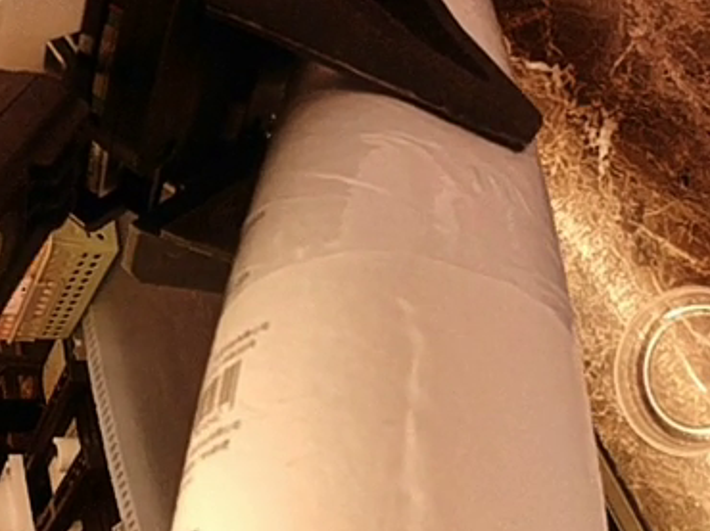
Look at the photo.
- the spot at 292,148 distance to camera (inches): 5.0
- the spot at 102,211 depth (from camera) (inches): 6.8
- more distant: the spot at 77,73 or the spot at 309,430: spot at 77,73
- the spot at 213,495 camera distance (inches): 3.1
